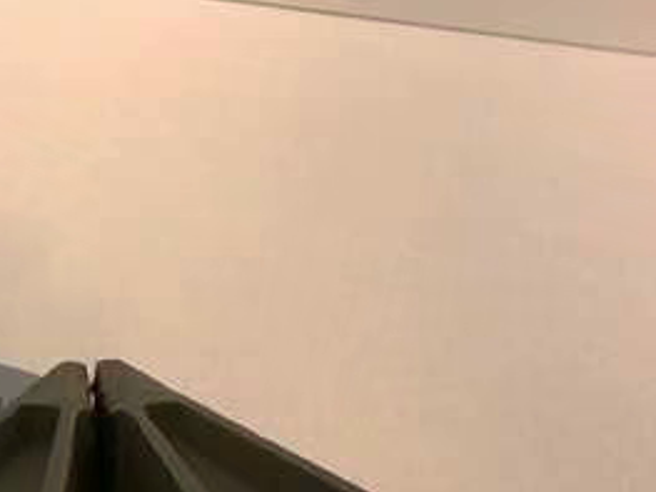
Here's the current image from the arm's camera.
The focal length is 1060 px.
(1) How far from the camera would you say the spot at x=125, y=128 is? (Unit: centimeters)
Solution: Roughly 60.6 cm.
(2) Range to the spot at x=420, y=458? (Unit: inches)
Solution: About 19.5 in.
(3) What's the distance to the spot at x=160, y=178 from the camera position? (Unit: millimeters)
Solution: Estimated at 585 mm.
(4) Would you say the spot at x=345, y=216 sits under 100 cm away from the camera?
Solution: Yes.
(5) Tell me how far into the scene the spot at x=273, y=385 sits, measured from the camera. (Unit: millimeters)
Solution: Around 509 mm.
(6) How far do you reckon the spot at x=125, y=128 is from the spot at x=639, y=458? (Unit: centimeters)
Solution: Around 30.6 cm.
